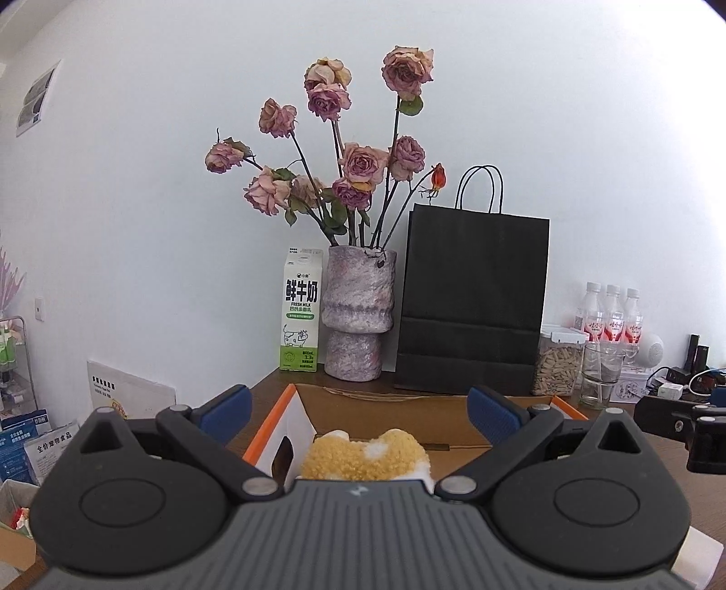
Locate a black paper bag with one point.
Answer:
(472, 304)

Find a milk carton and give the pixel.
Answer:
(302, 313)

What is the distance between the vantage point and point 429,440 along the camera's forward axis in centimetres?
38.2

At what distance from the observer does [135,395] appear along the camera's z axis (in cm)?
83.4

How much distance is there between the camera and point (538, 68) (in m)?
0.579

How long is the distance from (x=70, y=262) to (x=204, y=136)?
67.7cm

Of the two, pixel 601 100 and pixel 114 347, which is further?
pixel 114 347

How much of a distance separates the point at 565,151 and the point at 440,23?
430 millimetres

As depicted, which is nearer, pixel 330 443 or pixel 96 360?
pixel 330 443

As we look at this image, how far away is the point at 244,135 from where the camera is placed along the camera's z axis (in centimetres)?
70.2

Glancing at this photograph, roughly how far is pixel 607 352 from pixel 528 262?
0.239m

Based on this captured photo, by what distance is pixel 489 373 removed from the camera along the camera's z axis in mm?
566

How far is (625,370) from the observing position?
20.39 inches

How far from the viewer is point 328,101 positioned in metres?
0.419

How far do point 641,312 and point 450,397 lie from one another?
0.618m

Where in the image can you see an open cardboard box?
[399,415]

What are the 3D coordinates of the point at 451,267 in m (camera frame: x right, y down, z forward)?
(0.157, -0.063, 0.571)

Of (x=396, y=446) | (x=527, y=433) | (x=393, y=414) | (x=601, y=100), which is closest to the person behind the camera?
(x=527, y=433)

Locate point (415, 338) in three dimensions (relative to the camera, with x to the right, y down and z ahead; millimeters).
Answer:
(96, 60, 582)

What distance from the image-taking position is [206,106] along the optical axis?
0.708m
